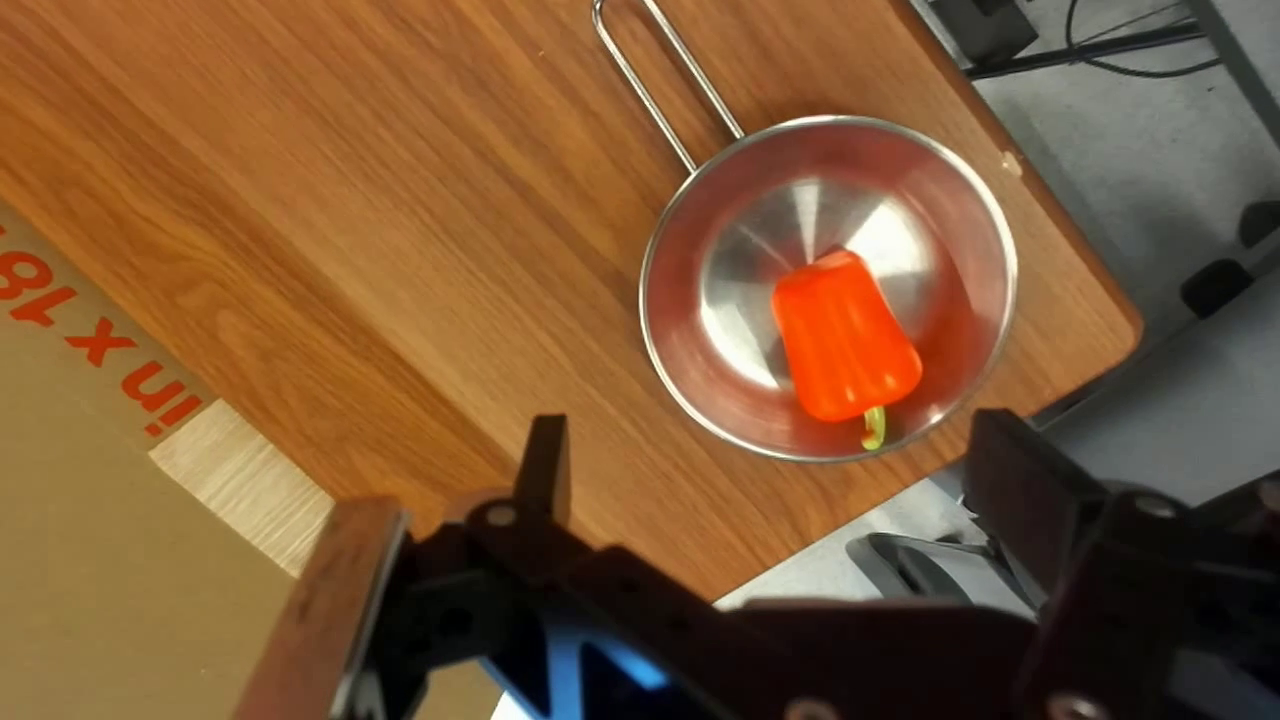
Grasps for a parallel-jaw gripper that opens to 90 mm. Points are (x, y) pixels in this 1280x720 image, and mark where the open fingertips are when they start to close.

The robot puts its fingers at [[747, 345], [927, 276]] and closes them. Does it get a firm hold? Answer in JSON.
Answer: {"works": true}

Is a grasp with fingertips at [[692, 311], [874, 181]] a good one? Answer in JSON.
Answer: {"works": false, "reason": "slips"}

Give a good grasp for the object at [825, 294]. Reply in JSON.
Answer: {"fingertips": [[758, 358], [916, 286]]}

